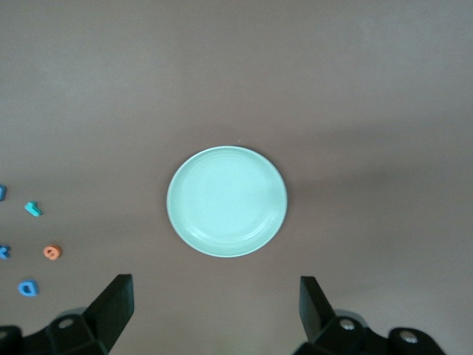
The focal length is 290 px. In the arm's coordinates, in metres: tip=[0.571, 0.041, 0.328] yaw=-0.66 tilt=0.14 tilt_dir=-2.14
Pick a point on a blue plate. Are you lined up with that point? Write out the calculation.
Blue plate: pixel (227, 195)
Where the gripper would land: (227, 165)
Error right in the image ≈ -0.002 m
Error up in the image ≈ -0.053 m
Image right, in the arm's axes = (cos(yaw), sin(yaw)) = (cos(-0.66), sin(-0.66)) = (0.790, -0.613)
Image up, in the arm's axes = (-sin(yaw), cos(yaw)) = (0.613, 0.790)
Move = error right · image right + error up · image up = -0.002 · (0.790, -0.613) + (-0.053) · (0.613, 0.790) = (-0.034, -0.041) m
Goal = tip + move = (0.571, 0.041) + (-0.034, -0.041) = (0.537, 0.000) m
Distance to move = √((-0.034)² + (-0.041)²) = 0.053 m
Lined up (within 0.02 m)? 0.053 ≥ 0.02, so no
